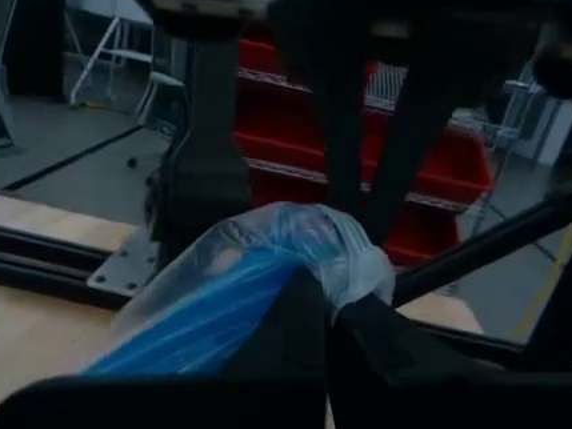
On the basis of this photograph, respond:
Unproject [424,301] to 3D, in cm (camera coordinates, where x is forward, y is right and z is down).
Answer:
(55.5, 17.8, 11.2)

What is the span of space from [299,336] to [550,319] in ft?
1.323

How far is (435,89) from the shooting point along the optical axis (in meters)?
0.133

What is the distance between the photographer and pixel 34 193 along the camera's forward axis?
2269 millimetres

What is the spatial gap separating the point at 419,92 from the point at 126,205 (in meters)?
2.444

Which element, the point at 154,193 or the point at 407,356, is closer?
the point at 407,356

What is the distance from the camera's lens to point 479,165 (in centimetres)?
176.5

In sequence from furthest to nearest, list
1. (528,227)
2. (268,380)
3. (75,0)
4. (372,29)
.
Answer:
(75,0) > (528,227) > (372,29) > (268,380)

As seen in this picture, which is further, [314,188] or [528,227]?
[314,188]

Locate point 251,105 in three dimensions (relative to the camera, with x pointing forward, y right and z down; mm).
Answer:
(1841, -148, -465)

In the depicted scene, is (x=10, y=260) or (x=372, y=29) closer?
(x=372, y=29)

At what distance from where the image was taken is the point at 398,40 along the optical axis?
14.2 centimetres

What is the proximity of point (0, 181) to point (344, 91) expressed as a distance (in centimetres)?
268.8

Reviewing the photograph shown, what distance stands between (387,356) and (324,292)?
0.084 ft

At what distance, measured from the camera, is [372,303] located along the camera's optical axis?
0.269ft

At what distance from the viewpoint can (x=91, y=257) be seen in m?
0.449

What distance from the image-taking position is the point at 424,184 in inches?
68.05

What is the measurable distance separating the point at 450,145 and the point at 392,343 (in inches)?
76.77

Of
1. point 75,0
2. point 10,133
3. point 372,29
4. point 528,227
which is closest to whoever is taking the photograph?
point 372,29

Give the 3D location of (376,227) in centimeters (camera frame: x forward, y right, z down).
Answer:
(14.2, 3.0, 0.4)

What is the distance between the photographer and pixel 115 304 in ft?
1.316

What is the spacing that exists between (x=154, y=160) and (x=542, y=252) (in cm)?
309.3

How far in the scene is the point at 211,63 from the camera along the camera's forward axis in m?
0.357
